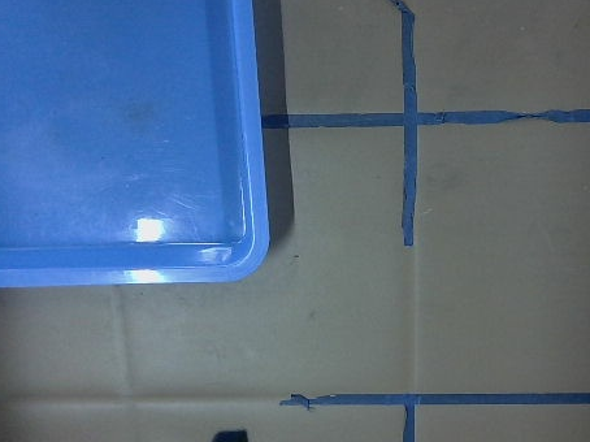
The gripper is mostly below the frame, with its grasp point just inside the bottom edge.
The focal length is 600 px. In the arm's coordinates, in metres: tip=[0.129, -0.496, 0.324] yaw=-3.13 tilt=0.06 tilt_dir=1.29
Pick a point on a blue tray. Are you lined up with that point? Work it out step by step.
Blue tray: at (115, 157)
Going straight down, the gripper lands at: (407, 226)
Offset right in the picture ≈ -0.229 m
Offset up in the picture ≈ 0.061 m
Picture right, in the arm's axes = (cos(yaw), sin(yaw)) = (cos(-3.13), sin(-3.13)) = (-1.000, -0.012)
Picture up, in the arm's axes = (-sin(yaw), cos(yaw)) = (0.012, -1.000)
Move = offset right × picture right + offset up × picture up = -0.229 × (-1.000, -0.012) + 0.061 × (0.012, -1.000) = (0.230, -0.058) m
Goal = tip + move = (0.129, -0.496) + (0.230, -0.058) = (0.359, -0.554) m
Distance to move = √(0.230² + (-0.058)²) = 0.237 m
Lined up (within 0.02 m)? 0.237 ≥ 0.02, so no
